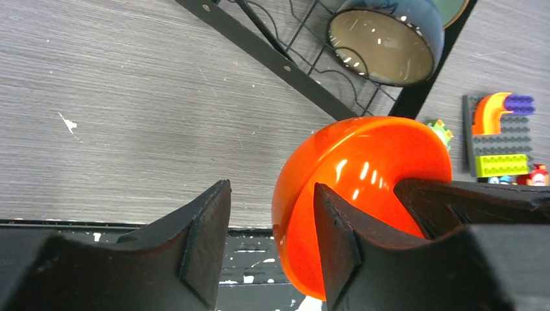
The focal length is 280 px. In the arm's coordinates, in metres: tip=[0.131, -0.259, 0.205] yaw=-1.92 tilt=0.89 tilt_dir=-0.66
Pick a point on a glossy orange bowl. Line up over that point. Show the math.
Glossy orange bowl: at (369, 151)
Going straight down, the gripper lands at: (270, 190)
Error right in the image ≈ 0.068 m
Error up in the image ≈ 0.021 m
Image right, in the arm's axes = (cos(yaw), sin(yaw)) = (cos(-1.92), sin(-1.92)) = (-0.342, -0.940)
Image up, in the arm's axes = (-sin(yaw), cos(yaw)) = (0.940, -0.342)
Move = error right · image right + error up · image up = 0.068 · (-0.342, -0.940) + 0.021 · (0.940, -0.342) = (-0.004, -0.071) m
Target = tip + move = (0.131, -0.259) + (-0.004, -0.071) = (0.127, -0.330) m
Length of the move = √((-0.004)² + (-0.071)²) = 0.071 m
Already lined up (within 0.02 m)? 0.071 ≥ 0.02, so no
